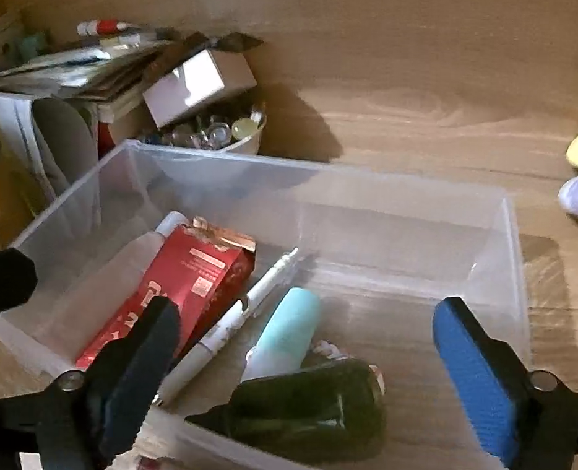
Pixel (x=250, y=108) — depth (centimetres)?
It's roughly 31.2cm from the lens.
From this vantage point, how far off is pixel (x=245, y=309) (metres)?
Estimated at 0.219m.
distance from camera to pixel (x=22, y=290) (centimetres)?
Depth: 10.2cm.
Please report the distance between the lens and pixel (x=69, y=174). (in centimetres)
About 26.7cm from the camera.
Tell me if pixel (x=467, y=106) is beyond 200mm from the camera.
yes
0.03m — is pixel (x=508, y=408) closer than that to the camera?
no
